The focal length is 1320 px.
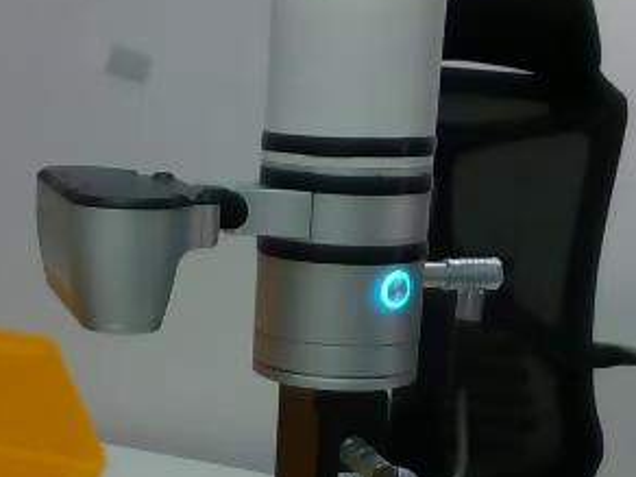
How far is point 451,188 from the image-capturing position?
1.945 meters

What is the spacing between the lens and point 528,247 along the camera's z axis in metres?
1.930

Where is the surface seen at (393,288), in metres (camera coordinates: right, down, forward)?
(0.024, 0.016, 0.433)

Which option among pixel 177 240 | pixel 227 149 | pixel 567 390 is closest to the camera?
pixel 177 240

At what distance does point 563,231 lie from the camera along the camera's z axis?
1.930 metres

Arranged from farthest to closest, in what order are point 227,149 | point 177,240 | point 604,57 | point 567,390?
point 604,57, point 567,390, point 227,149, point 177,240

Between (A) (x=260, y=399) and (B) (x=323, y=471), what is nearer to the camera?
(B) (x=323, y=471)

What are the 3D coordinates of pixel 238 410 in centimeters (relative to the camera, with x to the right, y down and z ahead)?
(-5.4, 12.0, 92.0)

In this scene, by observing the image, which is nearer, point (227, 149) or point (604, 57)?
point (227, 149)

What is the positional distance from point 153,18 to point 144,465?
0.981ft

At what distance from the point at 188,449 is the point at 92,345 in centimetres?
10.1

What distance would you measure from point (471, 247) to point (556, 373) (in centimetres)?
21.3

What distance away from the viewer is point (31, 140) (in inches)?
36.20

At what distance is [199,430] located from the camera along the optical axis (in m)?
0.926

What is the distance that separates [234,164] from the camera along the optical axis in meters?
0.902

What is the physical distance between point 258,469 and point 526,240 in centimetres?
107.3

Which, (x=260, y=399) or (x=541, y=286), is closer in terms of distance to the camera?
(x=260, y=399)

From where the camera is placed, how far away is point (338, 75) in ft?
1.375

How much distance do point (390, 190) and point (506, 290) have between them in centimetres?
151.5

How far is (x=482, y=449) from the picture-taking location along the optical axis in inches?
75.58

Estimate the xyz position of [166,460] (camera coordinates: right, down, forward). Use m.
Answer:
(-0.100, 0.149, 0.878)

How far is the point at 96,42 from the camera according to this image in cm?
90.6

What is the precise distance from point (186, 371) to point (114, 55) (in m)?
0.223
